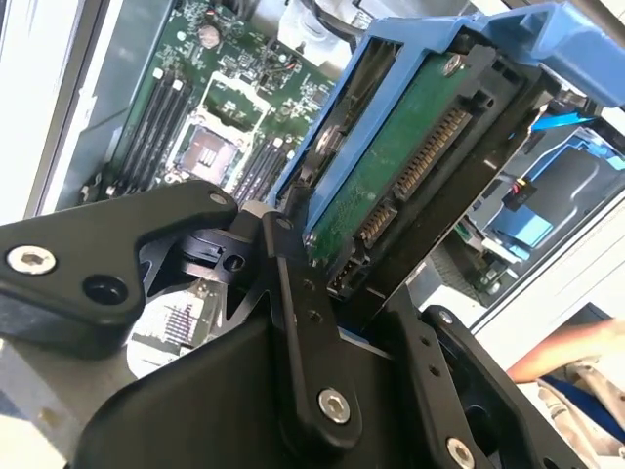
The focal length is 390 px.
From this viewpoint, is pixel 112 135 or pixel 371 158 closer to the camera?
pixel 371 158

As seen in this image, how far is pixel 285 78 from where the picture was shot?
1.343 feet

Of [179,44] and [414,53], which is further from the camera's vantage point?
[179,44]

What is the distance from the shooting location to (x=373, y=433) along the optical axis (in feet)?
0.242

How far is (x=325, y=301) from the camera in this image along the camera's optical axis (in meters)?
0.091

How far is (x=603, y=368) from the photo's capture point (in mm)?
1095

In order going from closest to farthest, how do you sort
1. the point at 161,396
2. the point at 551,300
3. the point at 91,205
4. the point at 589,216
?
the point at 161,396 → the point at 91,205 → the point at 589,216 → the point at 551,300

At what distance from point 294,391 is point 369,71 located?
125mm

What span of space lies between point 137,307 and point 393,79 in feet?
0.320

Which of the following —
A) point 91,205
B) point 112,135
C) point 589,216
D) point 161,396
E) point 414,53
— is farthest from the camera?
point 112,135

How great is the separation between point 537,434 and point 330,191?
85 millimetres

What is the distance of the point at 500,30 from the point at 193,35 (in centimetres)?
37.7

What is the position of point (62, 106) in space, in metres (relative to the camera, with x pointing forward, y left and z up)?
(0.279, 0.181, 0.092)

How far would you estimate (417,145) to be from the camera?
97 millimetres

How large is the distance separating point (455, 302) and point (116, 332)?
36.2cm

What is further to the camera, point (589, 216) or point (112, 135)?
point (112, 135)

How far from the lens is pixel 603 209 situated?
0.330 metres

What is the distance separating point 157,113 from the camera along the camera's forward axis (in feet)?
1.383

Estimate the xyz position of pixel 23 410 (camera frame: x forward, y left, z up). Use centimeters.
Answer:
(6.3, 4.7, -2.9)

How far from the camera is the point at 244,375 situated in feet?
0.235

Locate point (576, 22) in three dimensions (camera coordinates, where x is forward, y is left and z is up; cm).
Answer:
(7.1, -4.9, 3.9)

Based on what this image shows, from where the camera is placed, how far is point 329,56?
32.3 cm

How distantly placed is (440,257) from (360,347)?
35.6cm
